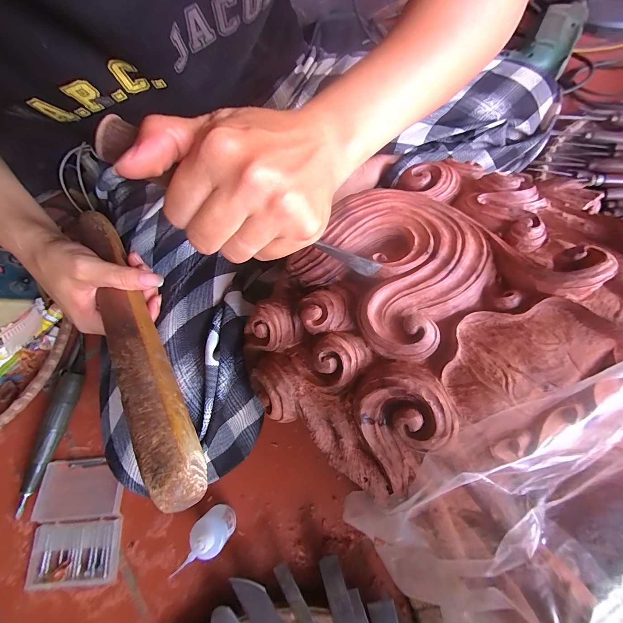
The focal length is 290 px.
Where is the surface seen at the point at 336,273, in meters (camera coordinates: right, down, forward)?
(0.019, -0.029, 0.217)

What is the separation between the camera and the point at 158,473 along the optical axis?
15.7 cm

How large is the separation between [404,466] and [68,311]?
285 millimetres

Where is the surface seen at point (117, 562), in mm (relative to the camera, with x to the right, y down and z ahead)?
(-217, 282, 313)

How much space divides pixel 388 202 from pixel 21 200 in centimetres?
34.1

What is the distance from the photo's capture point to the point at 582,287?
161 mm

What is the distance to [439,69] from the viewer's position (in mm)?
195

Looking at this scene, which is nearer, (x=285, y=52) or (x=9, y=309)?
(x=285, y=52)

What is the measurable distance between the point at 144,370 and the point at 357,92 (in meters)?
0.23

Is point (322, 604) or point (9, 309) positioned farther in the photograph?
point (9, 309)

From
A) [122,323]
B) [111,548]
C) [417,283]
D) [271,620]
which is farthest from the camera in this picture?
[111,548]

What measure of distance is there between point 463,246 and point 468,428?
112 mm

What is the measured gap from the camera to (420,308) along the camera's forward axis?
18.9 cm

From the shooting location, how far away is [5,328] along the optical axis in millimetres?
389

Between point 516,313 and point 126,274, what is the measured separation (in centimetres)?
28.4

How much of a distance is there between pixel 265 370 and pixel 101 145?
167 mm

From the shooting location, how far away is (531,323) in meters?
0.17

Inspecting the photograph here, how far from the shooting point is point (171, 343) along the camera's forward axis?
25.3cm

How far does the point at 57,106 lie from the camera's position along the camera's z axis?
0.19m

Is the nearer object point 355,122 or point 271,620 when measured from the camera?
point 355,122

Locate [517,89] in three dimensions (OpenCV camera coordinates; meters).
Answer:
(0.264, -0.285, 0.379)

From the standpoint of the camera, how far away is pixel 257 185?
0.13 meters

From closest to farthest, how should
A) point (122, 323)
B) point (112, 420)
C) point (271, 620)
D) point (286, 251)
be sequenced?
point (286, 251)
point (122, 323)
point (112, 420)
point (271, 620)
